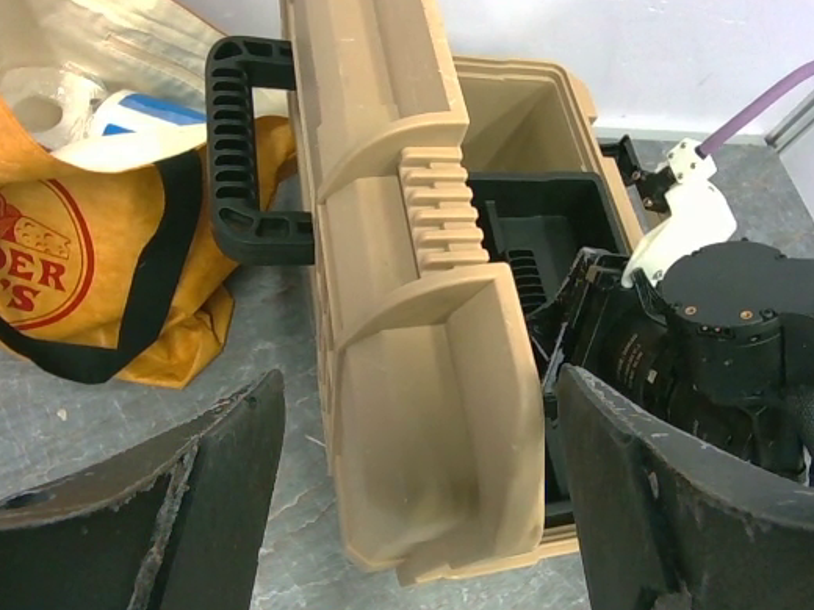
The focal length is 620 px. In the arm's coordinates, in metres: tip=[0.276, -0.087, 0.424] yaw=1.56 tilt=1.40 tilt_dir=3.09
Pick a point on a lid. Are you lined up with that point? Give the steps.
Lid: at (428, 376)
Going straight down, the gripper lands at: (402, 416)
Gap right in the picture ≈ 0.007 m
Gap up in the picture ≈ 0.012 m
Picture right, in the arm's axes = (cos(yaw), sin(yaw)) = (cos(1.56), sin(1.56)) = (0.011, 1.000)
Picture up, in the arm's axes = (-sin(yaw), cos(yaw)) = (-1.000, 0.011)
Move = gap right · picture right + gap up · picture up = 0.007 · (0.011, 1.000) + 0.012 · (-1.000, 0.011) = (-0.012, 0.007) m
Target = tip + move = (0.276, -0.087) + (-0.012, 0.007) = (0.264, -0.080) m
Distance to move = √((-0.012)² + 0.007²) = 0.014 m
Lined up (within 0.02 m)? 0.014 < 0.02, so yes
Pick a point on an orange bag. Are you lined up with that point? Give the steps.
Orange bag: at (94, 272)
Going straight down, the gripper lands at: (402, 416)
Gap right in the picture ≈ -0.176 m
Gap up in the picture ≈ 0.192 m
Picture right, in the arm's axes = (cos(yaw), sin(yaw)) = (cos(1.56), sin(1.56)) = (0.011, 1.000)
Picture up, in the arm's axes = (-sin(yaw), cos(yaw)) = (-1.000, 0.011)
Move = gap right · picture right + gap up · picture up = -0.176 · (0.011, 1.000) + 0.192 · (-1.000, 0.011) = (-0.194, -0.174) m
Target = tip + move = (0.276, -0.087) + (-0.194, -0.174) = (0.082, -0.261) m
Distance to move = √((-0.194)² + (-0.174)²) = 0.261 m
Lined up (within 0.02 m)? 0.261 ≥ 0.02, so no
